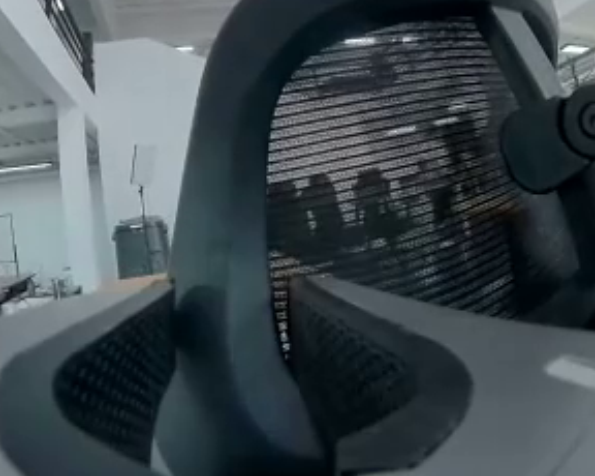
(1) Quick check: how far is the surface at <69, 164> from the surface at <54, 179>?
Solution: approx. 2.93 m
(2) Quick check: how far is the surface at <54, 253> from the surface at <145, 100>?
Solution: approx. 3.46 m
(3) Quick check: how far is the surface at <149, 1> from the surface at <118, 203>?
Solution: approx. 5.40 m
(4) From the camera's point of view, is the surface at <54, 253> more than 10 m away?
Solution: no
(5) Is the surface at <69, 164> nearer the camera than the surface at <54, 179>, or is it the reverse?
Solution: the surface at <69, 164>
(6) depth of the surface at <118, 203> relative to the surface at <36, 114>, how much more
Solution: approx. 0.93 m
